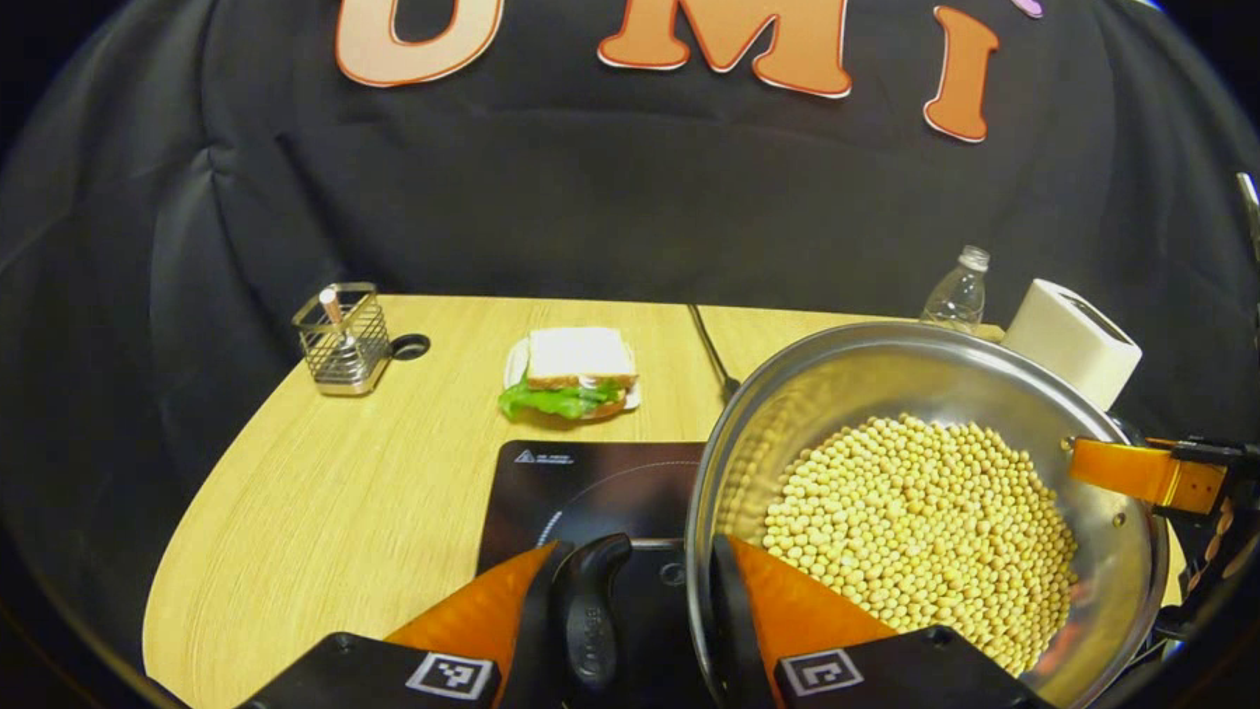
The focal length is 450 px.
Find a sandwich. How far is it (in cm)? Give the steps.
Pixel: (576, 383)
Endpoints: (523, 374), (637, 374)
Size in the image = 637 - 523 = 114 px
Real size ≈ 10.7 cm
Depth = focal length × real size / size in the image = 450 × 10.7 / 114 = 42.2 cm
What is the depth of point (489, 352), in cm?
50.7
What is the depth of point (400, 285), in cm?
69.8
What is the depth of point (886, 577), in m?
0.141
